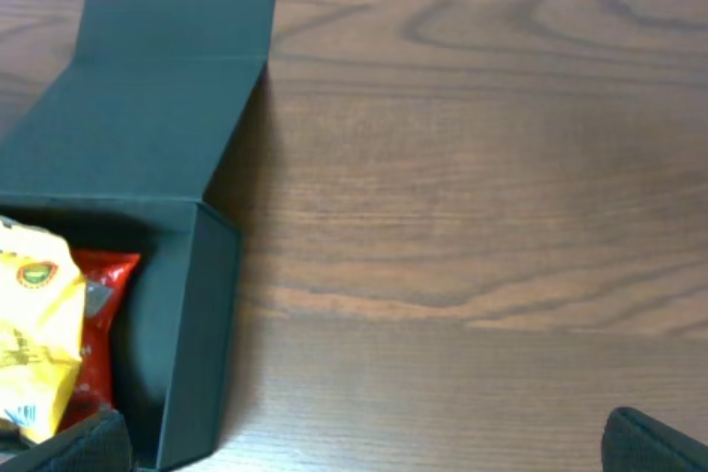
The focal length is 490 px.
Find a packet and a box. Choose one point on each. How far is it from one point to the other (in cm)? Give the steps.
Packet: pixel (21, 344), depth ~ 34.4 cm
Box: pixel (95, 173), depth ~ 35.9 cm
Offset in the image plane ~ 13.3 cm
Depth offset = 35.9 - 34.4 = 1.5 cm
Total distance = sqrt(offset in the image plane**2 + depth offset**2) = sqrt(13.3**2 + 1.5**2) = 13.4 cm
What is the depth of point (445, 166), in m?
0.40
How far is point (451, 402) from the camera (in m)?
0.36
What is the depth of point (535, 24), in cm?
41.4
